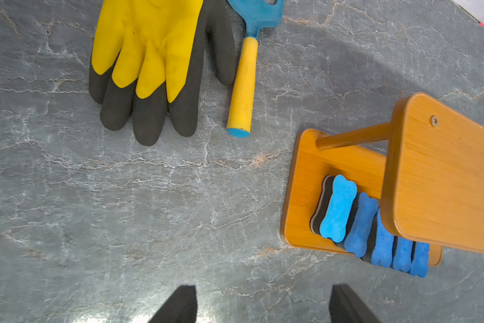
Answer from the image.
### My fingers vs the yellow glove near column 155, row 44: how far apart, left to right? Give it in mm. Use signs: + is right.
-96

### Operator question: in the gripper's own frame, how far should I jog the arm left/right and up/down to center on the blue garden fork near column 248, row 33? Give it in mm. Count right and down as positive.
[-12, -94]

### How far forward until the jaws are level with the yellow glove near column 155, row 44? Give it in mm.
175

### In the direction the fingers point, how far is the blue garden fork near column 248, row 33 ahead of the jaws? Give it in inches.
9.0

